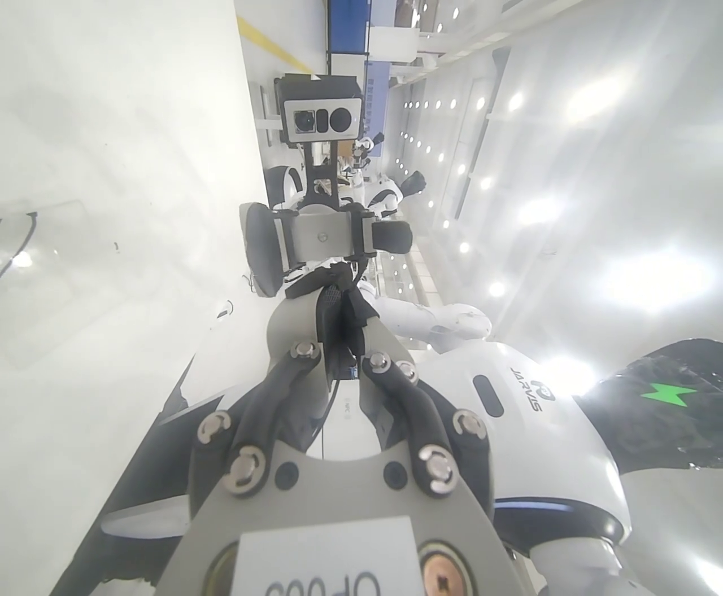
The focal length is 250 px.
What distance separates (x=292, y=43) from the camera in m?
3.093

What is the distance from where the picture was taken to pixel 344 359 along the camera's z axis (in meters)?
0.123

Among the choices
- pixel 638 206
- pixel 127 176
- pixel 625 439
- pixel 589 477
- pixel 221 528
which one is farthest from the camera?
pixel 638 206

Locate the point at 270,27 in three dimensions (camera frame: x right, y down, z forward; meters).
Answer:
(-0.756, -2.618, 2.457)

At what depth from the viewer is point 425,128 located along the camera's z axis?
20.402 ft

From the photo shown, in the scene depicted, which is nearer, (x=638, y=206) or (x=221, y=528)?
(x=221, y=528)

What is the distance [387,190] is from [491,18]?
185.90 inches

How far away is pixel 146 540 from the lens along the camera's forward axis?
591 mm

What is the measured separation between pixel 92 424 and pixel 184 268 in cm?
21.7

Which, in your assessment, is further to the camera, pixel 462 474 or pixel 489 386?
pixel 489 386

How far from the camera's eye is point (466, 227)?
5669 mm

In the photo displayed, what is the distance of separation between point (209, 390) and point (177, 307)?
157.7 centimetres

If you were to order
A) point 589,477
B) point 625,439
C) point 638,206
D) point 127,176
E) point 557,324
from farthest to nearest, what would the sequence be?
point 557,324 > point 638,206 > point 625,439 > point 589,477 > point 127,176

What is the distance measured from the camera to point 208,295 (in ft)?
1.486

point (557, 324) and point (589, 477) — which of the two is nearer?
point (589, 477)

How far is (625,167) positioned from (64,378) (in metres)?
4.959

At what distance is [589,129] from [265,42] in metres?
4.206

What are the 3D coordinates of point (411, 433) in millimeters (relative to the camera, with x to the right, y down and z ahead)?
(17, 36, 67)

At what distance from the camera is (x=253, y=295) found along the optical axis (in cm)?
234.3

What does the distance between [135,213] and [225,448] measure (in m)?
0.344

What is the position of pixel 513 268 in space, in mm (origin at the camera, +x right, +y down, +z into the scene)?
(3065, -512, 4664)

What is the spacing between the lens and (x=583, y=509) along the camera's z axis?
12.16 inches

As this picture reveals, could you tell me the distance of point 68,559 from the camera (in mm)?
234
